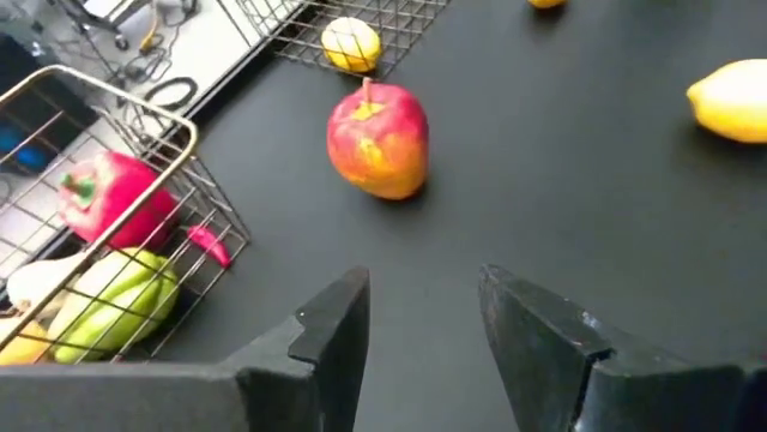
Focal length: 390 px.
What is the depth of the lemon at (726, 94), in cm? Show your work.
True size ≈ 5.2 cm
Edge pixels: (726, 65), (726, 137)
Apparent size = 137 - 65 = 72 px
Distance = focal length × true size / apparent size = 390 × 5.2 / 72 = 28.2 cm
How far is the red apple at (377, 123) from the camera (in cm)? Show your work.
True size ≈ 8.1 cm
Edge pixels: (376, 194), (379, 84)
Apparent size = √((379 - 376)² + (194 - 84)²) = 110 px
Distance = focal length × true size / apparent size = 390 × 8.1 / 110 = 28.7 cm
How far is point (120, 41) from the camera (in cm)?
248.2
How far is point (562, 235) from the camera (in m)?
0.282
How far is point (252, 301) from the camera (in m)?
0.306
